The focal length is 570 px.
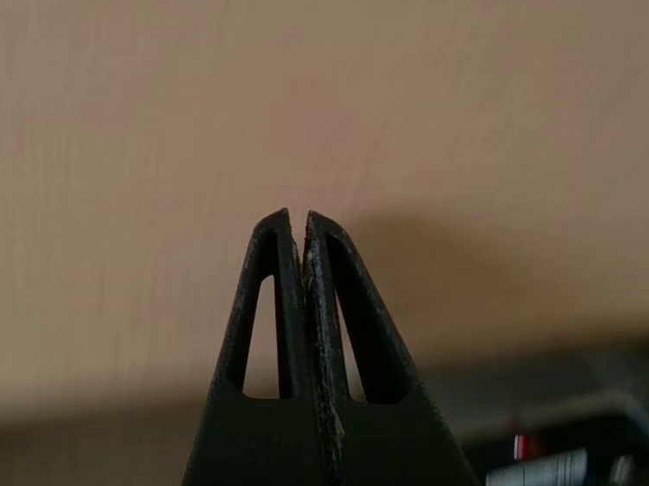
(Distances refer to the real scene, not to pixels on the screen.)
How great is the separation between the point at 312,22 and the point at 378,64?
0.021 meters

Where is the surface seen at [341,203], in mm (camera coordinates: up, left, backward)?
(10, -4, -154)

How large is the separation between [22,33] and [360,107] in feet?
0.298

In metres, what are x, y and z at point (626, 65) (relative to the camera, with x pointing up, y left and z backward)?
(0.050, -0.085, -0.175)

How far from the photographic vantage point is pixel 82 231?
0.454 feet

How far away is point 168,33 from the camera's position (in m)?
0.147

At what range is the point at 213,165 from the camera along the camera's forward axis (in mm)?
147

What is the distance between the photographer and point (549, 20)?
0.564 ft

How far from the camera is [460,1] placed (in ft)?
0.547

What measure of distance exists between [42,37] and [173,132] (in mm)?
42

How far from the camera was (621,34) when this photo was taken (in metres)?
0.176

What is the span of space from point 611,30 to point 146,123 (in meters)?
0.135

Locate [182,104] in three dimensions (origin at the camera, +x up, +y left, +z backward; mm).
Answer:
(36, 38, -146)

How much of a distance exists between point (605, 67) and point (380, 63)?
0.065m

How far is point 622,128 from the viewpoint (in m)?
0.172

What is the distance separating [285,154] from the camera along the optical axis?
0.496 feet

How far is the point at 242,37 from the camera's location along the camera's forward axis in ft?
0.498
